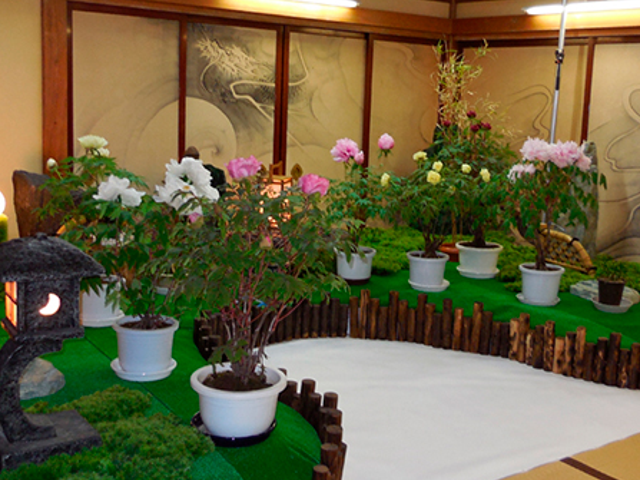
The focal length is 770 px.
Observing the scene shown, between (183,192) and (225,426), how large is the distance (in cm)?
88

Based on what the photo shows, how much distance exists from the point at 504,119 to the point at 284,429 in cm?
582

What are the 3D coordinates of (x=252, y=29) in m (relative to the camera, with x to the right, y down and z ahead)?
(-0.64, -2.02, 7.39)

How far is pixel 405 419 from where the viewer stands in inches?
160

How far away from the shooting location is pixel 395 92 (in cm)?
840

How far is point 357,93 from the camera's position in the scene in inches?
321

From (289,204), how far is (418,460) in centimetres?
151

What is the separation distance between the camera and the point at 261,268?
277 centimetres

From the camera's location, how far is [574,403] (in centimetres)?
436

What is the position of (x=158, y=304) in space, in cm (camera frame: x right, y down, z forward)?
(-71, 29, 342)

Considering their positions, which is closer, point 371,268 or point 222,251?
point 222,251

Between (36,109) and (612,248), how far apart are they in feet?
17.6

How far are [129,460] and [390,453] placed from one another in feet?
4.98

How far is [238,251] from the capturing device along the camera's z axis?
2.70 m

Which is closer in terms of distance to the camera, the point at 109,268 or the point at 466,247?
the point at 109,268

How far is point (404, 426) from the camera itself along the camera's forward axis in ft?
13.0

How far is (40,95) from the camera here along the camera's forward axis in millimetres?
6516

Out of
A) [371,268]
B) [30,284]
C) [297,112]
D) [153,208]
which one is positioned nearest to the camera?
[30,284]

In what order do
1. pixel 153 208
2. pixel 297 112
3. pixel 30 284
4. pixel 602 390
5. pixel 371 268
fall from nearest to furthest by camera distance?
pixel 30 284, pixel 153 208, pixel 602 390, pixel 371 268, pixel 297 112

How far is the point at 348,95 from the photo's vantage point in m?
8.09

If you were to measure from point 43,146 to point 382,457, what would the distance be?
4.36m

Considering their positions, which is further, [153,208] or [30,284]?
[153,208]

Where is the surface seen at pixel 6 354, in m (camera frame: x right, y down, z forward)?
(-0.98, 0.36, 2.44)
